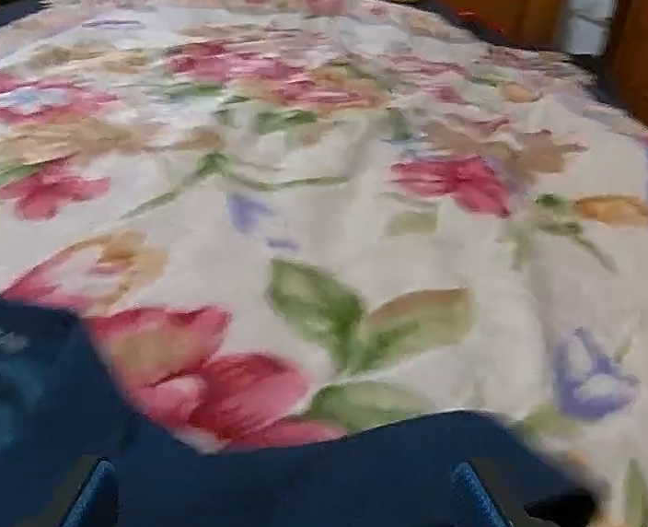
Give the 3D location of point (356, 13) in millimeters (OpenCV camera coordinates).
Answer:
(89, -630, 1386)

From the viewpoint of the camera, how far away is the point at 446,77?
3.475ft

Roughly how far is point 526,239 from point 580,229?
0.075m

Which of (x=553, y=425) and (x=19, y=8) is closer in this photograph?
(x=553, y=425)

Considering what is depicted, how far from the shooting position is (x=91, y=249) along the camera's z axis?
413mm

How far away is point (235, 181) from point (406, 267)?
186 millimetres

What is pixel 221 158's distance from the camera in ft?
1.910

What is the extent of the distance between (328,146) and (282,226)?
20.5cm

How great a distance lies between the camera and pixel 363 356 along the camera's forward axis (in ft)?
1.192

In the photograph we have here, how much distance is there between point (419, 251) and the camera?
1.599ft

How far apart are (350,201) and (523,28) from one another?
4.736 feet

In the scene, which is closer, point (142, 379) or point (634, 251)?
point (142, 379)

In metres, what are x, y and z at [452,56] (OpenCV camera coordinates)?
(0.286, -0.457, 1.222)

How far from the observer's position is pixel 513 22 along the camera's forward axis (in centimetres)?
165.4

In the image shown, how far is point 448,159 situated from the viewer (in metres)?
0.680

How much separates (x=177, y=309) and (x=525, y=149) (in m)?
0.551

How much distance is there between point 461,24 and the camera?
4.924 feet

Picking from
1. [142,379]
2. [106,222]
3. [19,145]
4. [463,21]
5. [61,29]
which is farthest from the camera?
[463,21]

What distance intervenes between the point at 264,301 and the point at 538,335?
0.666 feet

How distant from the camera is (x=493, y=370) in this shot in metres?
0.375

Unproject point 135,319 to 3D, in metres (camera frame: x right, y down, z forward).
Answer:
(-0.118, 0.034, 0.355)

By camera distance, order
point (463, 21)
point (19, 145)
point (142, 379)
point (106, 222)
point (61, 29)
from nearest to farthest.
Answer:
point (142, 379)
point (106, 222)
point (19, 145)
point (61, 29)
point (463, 21)

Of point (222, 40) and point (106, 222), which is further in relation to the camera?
point (222, 40)
